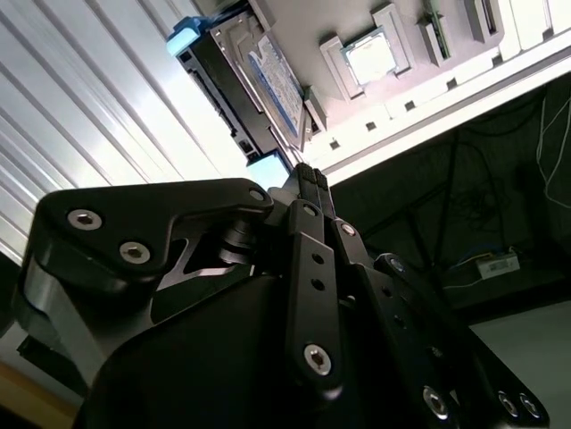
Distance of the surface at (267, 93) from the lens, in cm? 20.7 cm
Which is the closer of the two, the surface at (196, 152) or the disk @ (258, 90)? the disk @ (258, 90)
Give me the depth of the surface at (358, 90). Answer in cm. 31.1 cm
